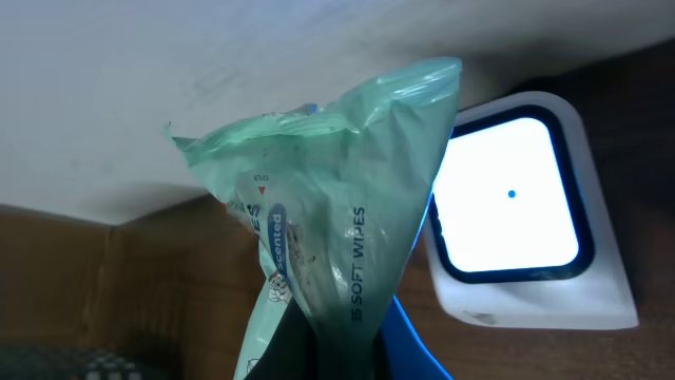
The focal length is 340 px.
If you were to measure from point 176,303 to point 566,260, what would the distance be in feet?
1.612

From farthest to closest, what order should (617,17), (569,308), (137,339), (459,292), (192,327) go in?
(137,339) > (192,327) > (617,17) > (459,292) > (569,308)

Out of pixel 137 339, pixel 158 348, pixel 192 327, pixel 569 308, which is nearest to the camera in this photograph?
pixel 569 308

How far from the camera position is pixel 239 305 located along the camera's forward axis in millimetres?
397

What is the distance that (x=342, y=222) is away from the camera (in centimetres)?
7.5

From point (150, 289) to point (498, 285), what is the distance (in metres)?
0.555

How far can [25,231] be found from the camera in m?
0.608

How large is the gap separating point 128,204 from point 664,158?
635mm

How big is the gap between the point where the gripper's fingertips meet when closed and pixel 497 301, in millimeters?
106

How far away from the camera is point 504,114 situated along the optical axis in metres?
0.172

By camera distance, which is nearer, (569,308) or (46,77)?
(569,308)

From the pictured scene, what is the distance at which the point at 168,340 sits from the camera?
0.475 meters

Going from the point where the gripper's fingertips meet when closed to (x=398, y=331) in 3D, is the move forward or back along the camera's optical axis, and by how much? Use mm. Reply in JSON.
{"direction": "back", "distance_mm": 29}

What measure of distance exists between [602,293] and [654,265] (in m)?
0.079

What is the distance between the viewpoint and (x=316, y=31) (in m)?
0.205

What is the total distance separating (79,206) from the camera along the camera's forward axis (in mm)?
567

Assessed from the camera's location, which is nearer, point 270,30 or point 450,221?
point 450,221

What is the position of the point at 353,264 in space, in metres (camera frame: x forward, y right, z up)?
(0.072, 0.004, -0.016)

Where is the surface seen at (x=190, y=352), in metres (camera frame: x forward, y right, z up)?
(0.434, -0.184, -0.209)

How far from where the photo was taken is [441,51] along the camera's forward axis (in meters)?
0.223

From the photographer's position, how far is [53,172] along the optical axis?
429 mm

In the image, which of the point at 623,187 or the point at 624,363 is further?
the point at 623,187

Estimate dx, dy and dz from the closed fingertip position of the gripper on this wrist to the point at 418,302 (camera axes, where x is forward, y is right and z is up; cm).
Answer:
(16.7, 6.4, -5.2)

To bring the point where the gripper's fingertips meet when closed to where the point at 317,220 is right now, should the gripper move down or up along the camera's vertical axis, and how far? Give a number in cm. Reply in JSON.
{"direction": "up", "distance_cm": 2.8}

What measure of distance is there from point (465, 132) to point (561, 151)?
45mm

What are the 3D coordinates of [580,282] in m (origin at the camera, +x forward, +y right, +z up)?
(0.142, 0.103, -0.039)

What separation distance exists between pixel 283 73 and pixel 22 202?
0.575 m
